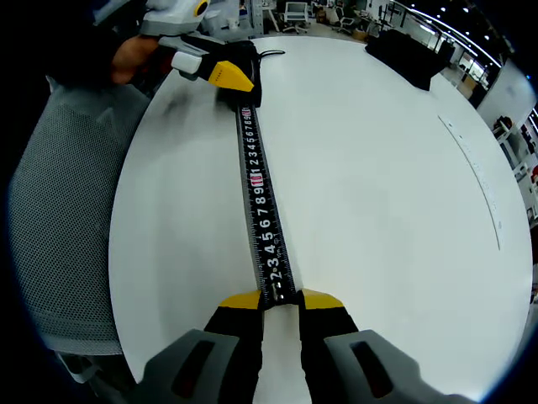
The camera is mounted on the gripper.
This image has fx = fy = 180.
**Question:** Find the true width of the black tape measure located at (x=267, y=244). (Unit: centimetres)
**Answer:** roughly 2.5 cm

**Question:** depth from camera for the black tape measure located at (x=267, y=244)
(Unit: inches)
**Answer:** 5.1 in from the camera.

